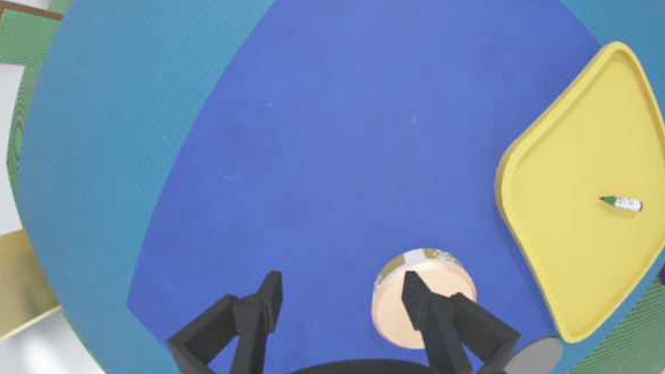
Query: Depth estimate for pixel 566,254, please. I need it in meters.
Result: 0.180 meters
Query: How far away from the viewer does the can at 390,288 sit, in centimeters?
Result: 18.1 centimeters
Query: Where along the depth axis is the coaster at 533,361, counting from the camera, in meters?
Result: 0.198 meters
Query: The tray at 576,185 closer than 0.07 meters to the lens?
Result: no
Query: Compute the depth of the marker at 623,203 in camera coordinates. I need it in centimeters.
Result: 14.9 centimeters
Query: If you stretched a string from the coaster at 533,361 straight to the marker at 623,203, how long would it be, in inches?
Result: 7.9 inches
